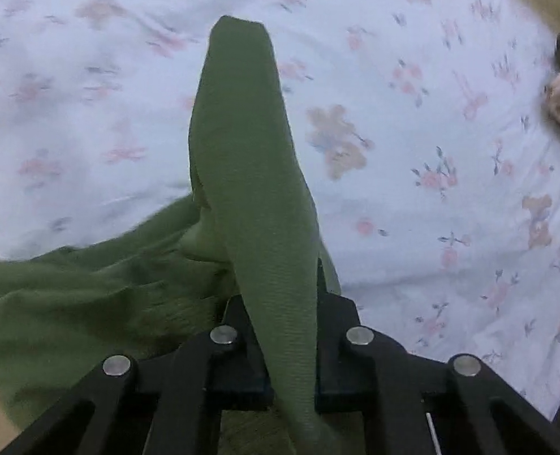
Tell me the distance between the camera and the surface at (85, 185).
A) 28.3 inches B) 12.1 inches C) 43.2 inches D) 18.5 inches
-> B
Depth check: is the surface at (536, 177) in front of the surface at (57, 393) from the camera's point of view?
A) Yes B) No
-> B
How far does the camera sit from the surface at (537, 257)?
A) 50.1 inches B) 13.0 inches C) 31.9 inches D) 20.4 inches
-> B
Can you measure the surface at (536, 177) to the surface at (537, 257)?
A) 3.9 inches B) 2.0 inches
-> A
